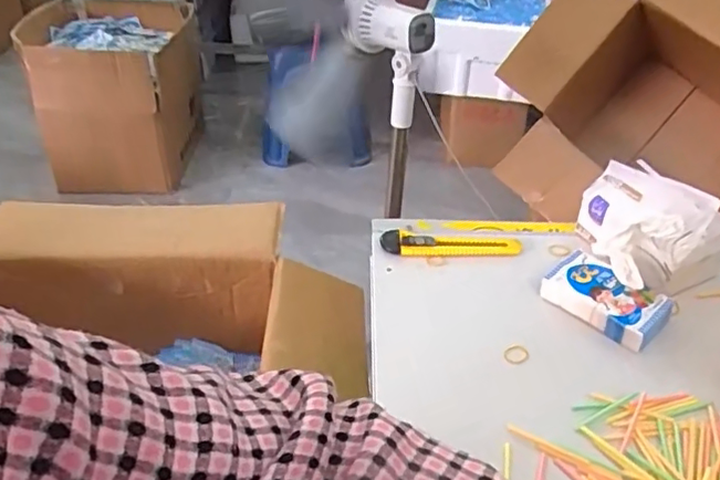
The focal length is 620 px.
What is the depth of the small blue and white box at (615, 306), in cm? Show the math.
Endpoints: (551, 270), (660, 329)
Actual size ≈ 11.9 cm
Size in the image = √((660 − 551)² + (329 − 270)²) = 124 px
Distance from the camera = focal length × actual size ÷ size in the image = 620 × 11.9 ÷ 124 = 59.5 cm
